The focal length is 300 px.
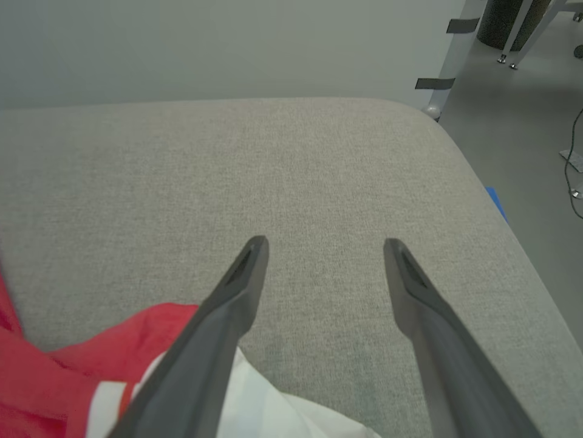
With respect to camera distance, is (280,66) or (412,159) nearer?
(412,159)

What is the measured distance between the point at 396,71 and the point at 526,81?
1.002m

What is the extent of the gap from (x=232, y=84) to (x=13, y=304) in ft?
1.385

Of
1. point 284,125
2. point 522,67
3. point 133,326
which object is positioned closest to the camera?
point 133,326

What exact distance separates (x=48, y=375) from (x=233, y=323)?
104 mm

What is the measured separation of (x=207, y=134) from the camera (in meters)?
0.282

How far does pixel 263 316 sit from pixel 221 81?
0.435 m

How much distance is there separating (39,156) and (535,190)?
972 mm

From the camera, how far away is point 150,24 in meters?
0.426

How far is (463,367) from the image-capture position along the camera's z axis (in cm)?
5.8

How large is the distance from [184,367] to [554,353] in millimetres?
212

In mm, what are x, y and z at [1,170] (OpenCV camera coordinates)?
(-237, -40, 251)

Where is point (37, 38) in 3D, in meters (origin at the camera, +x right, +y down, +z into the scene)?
(-0.372, -0.265, 0.444)

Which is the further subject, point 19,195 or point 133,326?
point 19,195

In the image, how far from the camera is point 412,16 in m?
0.407

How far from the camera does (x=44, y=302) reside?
17.8 centimetres

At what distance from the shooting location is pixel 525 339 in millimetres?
169

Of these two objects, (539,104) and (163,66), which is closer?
(163,66)

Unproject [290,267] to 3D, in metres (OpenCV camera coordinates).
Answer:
(0.000, 0.032, 0.194)

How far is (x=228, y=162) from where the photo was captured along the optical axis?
256mm

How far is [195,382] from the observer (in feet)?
0.209

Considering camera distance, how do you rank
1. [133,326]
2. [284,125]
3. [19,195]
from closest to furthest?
[133,326]
[19,195]
[284,125]

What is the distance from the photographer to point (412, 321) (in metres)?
0.076
